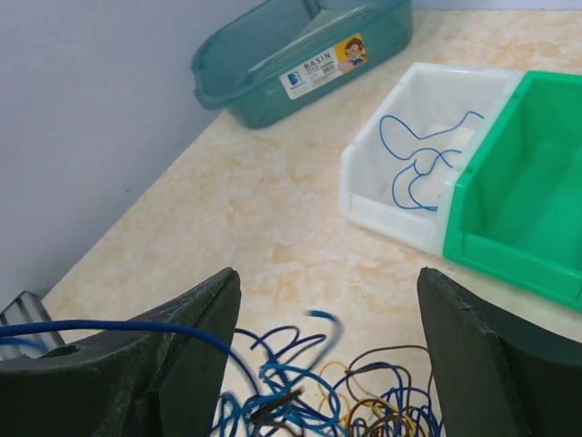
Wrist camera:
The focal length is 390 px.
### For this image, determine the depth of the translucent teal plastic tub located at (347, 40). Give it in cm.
52.9 cm

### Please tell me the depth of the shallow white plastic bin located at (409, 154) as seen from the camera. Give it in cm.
44.4 cm

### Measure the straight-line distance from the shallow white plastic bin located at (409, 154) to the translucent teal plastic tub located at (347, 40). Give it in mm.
201 mm

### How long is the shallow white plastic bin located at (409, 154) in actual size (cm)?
18.4 cm

